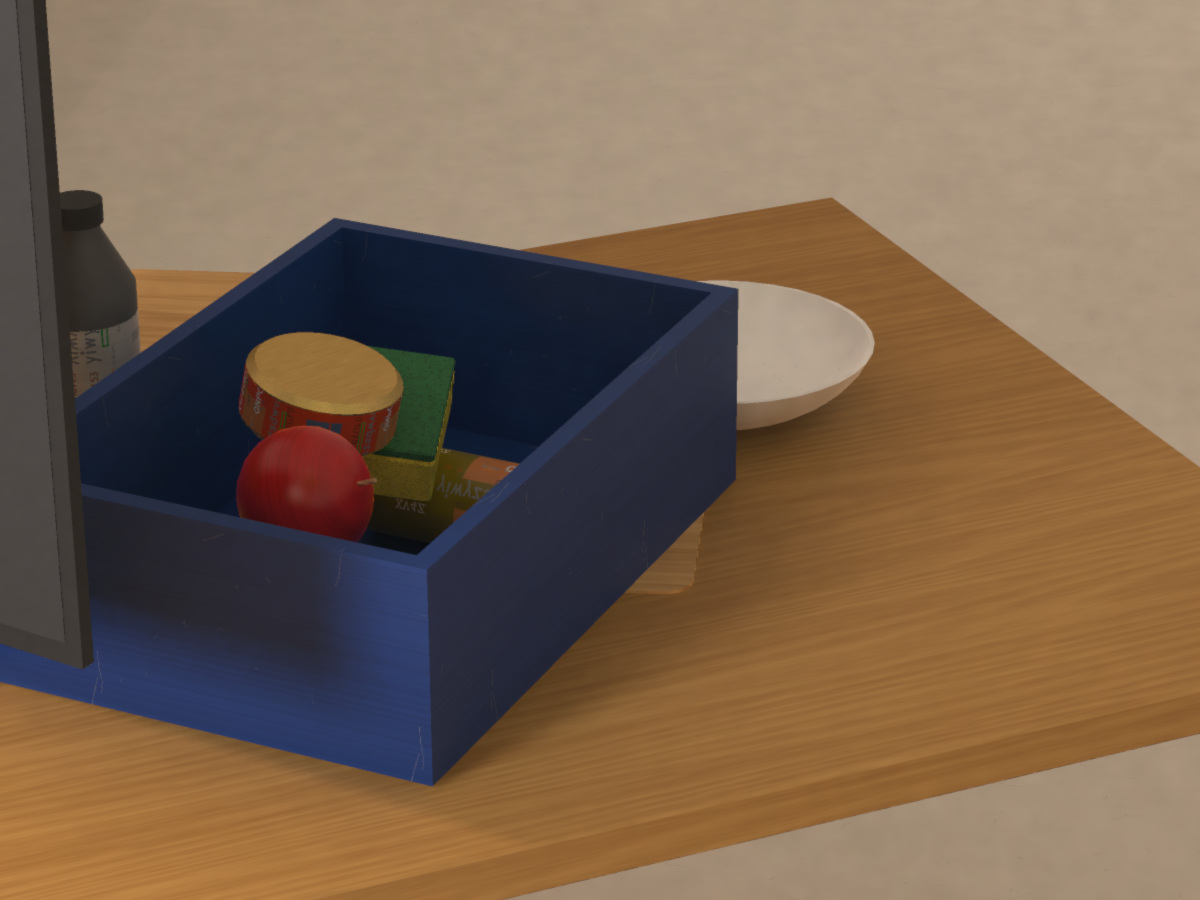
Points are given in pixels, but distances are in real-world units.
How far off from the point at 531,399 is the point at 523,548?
29.8cm

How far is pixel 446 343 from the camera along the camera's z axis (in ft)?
6.93

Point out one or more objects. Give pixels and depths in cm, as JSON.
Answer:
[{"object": "can", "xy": [321, 389], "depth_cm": 189.7}]

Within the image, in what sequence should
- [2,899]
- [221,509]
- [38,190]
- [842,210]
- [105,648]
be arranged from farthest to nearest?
[842,210]
[221,509]
[105,648]
[2,899]
[38,190]

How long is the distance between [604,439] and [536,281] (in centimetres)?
20.7

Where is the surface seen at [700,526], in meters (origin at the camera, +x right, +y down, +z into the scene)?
(0.057, 0.043, 2.024)

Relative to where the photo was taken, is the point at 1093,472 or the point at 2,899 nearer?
the point at 2,899

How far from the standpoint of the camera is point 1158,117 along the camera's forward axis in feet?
15.75

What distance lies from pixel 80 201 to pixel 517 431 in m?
0.29

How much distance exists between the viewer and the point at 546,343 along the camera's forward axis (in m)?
2.08

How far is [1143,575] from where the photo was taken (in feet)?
6.47

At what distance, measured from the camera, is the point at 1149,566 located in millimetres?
1982

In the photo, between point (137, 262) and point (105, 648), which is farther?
point (137, 262)

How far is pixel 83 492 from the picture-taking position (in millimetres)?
1793

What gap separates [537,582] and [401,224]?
8.713ft

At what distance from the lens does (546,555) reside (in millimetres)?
1845

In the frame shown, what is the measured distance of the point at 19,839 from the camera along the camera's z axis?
172.8 centimetres

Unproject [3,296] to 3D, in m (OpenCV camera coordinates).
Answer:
(-0.259, -0.067, 1.559)
